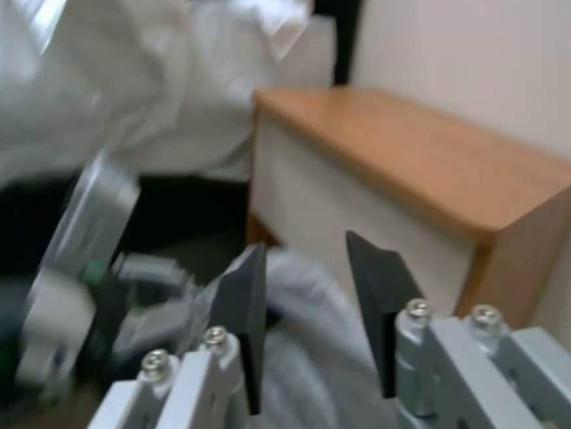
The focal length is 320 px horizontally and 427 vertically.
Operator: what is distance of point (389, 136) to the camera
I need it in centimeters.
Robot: 41.9 cm.
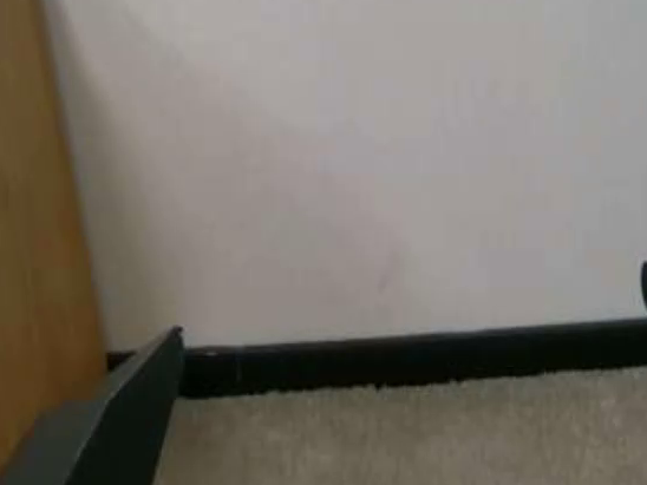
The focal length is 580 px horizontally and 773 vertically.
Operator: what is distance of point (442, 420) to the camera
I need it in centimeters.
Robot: 66.0 cm.
